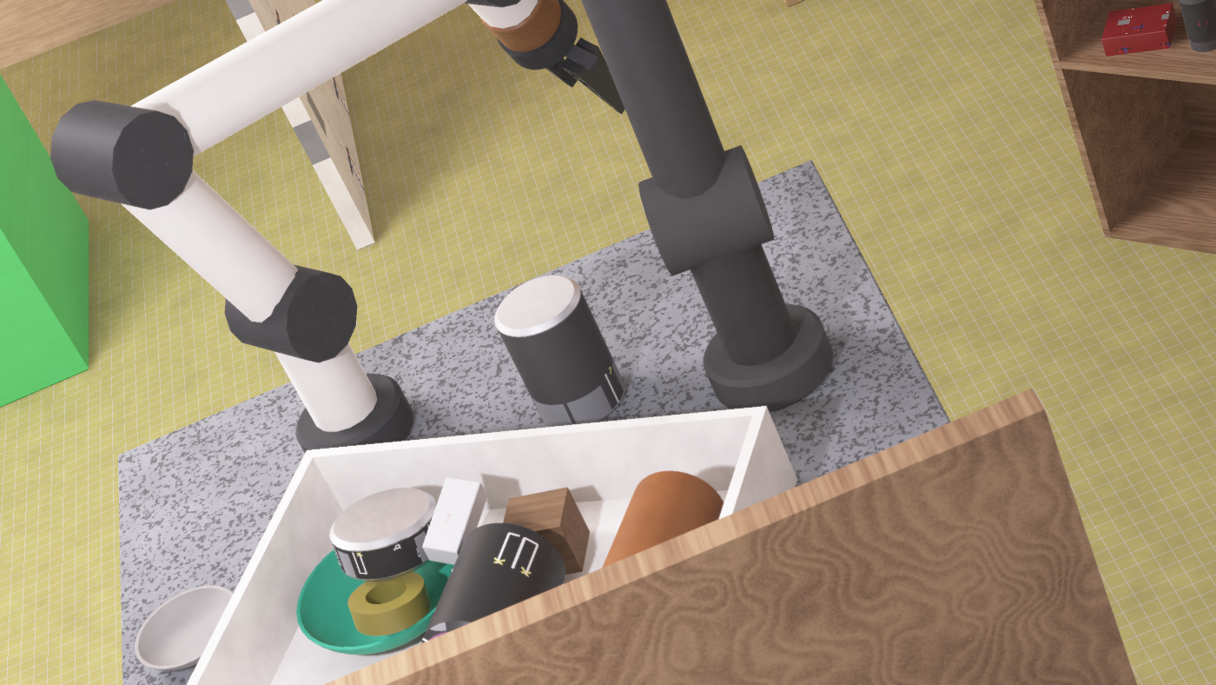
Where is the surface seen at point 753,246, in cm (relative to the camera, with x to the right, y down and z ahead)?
(11.0, -7.3, 181.6)

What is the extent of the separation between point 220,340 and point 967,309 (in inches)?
52.84

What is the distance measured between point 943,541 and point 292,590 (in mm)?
742

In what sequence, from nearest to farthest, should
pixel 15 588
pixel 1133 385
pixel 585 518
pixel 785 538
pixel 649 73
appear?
pixel 785 538 < pixel 649 73 < pixel 585 518 < pixel 1133 385 < pixel 15 588

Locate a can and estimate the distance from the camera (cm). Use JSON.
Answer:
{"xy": [559, 351], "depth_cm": 190.3}

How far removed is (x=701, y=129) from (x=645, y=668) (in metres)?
0.590

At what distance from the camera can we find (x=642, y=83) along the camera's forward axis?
175.0 cm

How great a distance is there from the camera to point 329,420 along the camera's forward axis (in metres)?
2.007

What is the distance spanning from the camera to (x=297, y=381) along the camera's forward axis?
78.26 inches

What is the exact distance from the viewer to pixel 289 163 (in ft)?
14.620

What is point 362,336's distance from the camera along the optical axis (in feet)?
12.812

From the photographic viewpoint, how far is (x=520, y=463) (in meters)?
1.865

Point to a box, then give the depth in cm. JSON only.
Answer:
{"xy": [453, 519], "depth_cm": 179.6}

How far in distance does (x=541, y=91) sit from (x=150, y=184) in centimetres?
255.4

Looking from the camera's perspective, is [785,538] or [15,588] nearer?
[785,538]

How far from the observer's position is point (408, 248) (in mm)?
4069

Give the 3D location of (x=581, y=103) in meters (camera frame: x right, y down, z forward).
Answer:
(-0.047, -0.421, 4.237)

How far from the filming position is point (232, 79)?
6.045ft

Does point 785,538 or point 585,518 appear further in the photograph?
point 585,518
